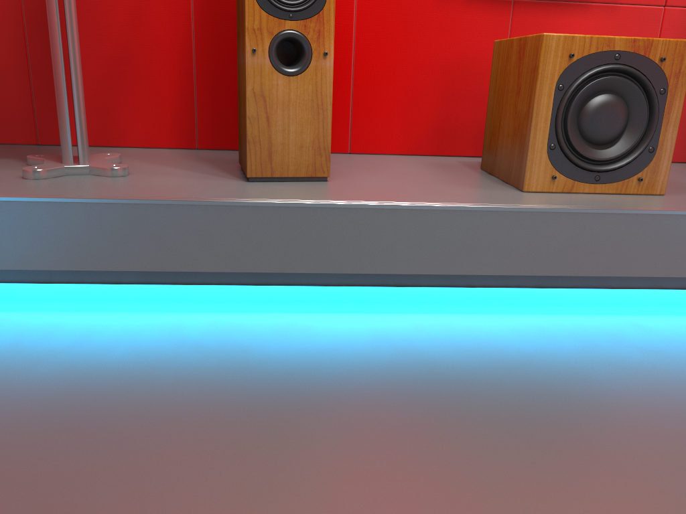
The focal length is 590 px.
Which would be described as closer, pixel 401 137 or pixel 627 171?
pixel 627 171

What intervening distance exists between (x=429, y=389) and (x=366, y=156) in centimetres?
109

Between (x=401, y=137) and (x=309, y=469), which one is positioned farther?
(x=401, y=137)

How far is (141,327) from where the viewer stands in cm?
120

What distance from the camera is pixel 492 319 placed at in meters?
1.31

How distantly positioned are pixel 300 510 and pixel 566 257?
2.77 feet

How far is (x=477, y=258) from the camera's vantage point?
1.28 m

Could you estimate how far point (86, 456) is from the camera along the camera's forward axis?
0.81m

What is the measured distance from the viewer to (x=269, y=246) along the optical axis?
4.06 ft

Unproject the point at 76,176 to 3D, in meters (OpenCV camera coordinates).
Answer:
(-0.63, -0.19, 1.41)

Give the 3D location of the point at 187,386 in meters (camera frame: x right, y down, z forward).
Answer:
(-0.26, 0.22, 0.99)

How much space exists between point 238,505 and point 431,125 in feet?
4.95

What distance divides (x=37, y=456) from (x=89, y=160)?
0.86 m

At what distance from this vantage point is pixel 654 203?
4.44 ft

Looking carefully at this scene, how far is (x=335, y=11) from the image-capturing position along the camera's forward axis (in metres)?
1.85

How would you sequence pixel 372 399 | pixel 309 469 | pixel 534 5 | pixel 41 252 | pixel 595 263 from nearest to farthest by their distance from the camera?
pixel 309 469 → pixel 372 399 → pixel 41 252 → pixel 595 263 → pixel 534 5

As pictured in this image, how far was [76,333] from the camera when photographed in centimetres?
117

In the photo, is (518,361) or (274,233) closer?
(518,361)

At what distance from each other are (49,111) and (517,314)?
154 cm

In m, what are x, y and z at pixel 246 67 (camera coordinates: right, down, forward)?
(-0.22, -0.43, 1.34)

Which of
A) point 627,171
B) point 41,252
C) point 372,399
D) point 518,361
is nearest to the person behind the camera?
point 372,399

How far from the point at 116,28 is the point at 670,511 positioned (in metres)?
1.84

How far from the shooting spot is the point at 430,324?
1.28 meters
